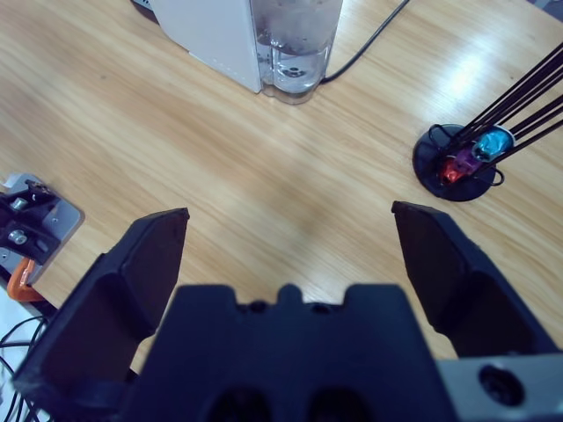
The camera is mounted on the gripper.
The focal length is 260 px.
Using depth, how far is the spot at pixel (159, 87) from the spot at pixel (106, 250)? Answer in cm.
23.9 cm.
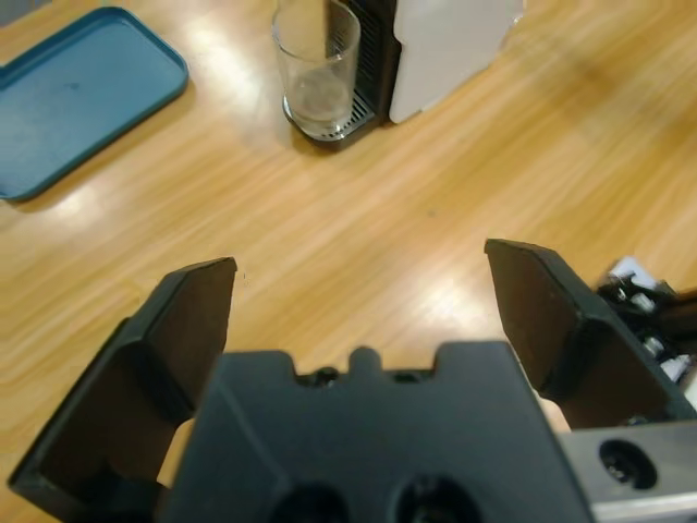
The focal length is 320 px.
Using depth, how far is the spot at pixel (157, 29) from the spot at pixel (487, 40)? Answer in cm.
38.8 cm.
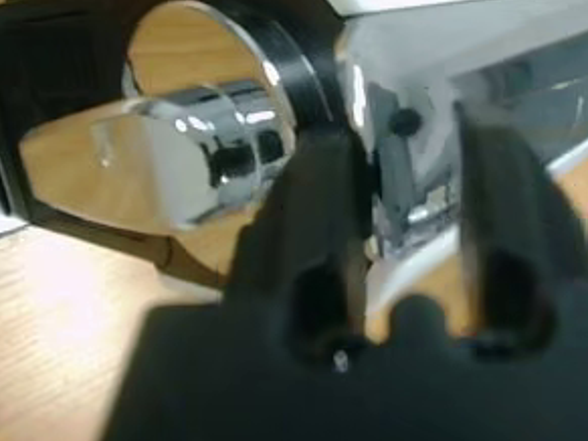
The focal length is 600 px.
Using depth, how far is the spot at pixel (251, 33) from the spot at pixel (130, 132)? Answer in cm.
3.2 cm.
